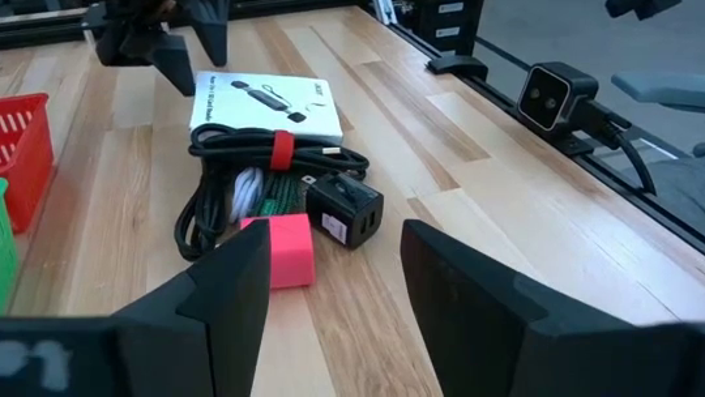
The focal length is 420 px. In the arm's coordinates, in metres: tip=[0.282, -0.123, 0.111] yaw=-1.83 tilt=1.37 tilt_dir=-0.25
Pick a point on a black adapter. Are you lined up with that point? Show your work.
Black adapter: pixel (346, 206)
Spot straight below the gripper: below the image
Gap right in the image ≈ 0.015 m
Gap up in the image ≈ 0.117 m
Image right, in the arm's axes = (cos(yaw), sin(yaw)) = (cos(-1.83), sin(-1.83)) = (-0.256, -0.967)
Image up, in the arm's axes = (-sin(yaw), cos(yaw)) = (0.967, -0.256)
Move = gap right × image right + gap up × image up = 0.015 × (-0.256, -0.967) + 0.117 × (0.967, -0.256) = (0.109, -0.044) m
New position = tip + move = (0.282, -0.123) + (0.109, -0.044) = (0.391, -0.167) m
Length of the move = √(0.109² + (-0.044)²) = 0.118 m
Lined up (within 0.02 m)? 0.118 ≥ 0.02, so no
